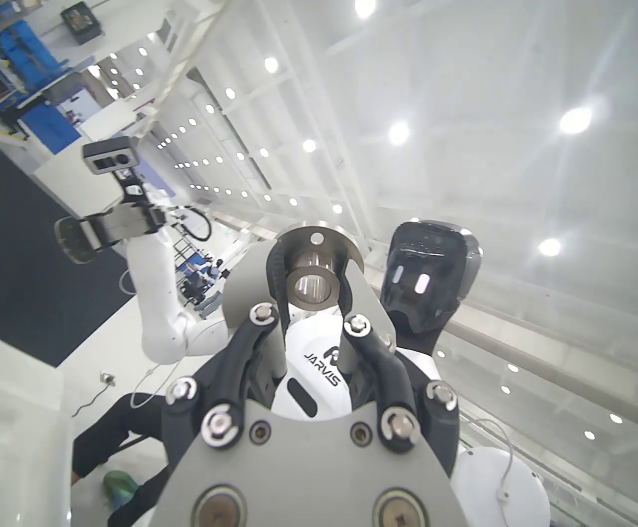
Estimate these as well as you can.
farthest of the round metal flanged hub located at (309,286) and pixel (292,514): the round metal flanged hub located at (309,286)
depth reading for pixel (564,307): 3.9 m
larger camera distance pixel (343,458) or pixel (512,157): pixel (512,157)
